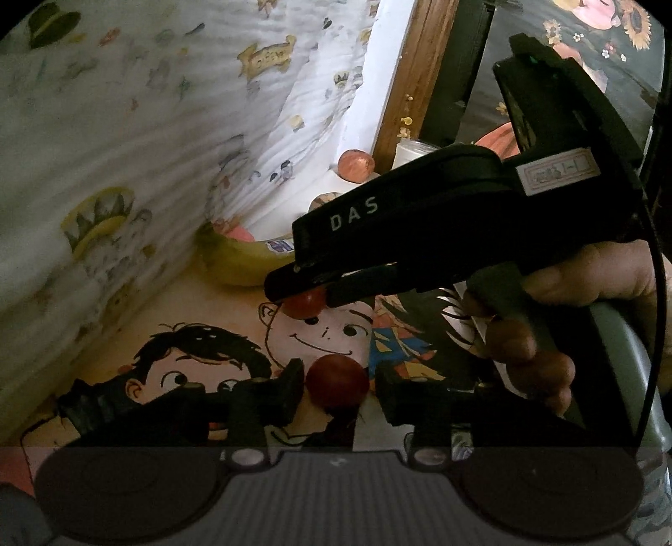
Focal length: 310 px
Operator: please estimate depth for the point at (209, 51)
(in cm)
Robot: Around 10.2 cm.
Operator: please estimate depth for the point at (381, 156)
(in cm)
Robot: Around 56.8 cm.
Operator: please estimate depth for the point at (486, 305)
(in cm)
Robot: Around 13.5 cm.
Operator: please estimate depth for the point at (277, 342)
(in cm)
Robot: Around 19.1 cm.
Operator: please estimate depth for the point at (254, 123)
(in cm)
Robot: Around 17.8 cm.
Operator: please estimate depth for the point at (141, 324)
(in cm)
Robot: Around 15.8 cm.
